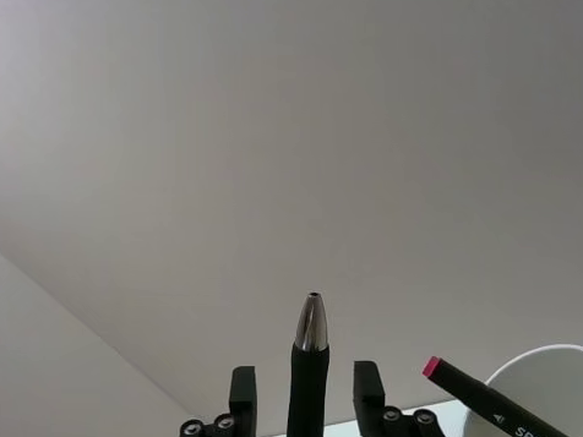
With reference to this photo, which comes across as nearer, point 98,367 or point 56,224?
point 56,224

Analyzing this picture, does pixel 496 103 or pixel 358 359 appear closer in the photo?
pixel 496 103

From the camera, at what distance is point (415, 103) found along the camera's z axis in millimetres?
319

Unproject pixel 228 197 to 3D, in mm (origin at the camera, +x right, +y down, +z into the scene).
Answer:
(-60, -20, 465)

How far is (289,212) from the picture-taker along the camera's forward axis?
1.444 ft

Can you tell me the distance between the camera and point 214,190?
46.8 cm

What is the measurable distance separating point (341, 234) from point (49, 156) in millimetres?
359

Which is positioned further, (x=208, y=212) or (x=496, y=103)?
(x=208, y=212)

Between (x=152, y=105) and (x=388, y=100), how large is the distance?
0.714 ft

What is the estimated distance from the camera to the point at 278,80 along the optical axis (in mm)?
358

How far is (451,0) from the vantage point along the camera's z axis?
0.272 meters

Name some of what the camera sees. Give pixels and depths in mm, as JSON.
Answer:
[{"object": "red-capped marker", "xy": [504, 416], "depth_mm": 265}]

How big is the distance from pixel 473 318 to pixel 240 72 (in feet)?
0.926

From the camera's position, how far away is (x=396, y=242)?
402 millimetres

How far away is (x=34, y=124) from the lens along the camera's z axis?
0.531 m

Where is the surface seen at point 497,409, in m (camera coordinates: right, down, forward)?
(0.117, 0.109, 0.268)

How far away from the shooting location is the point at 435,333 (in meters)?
0.448

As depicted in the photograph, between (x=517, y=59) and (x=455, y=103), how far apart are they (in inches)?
1.73
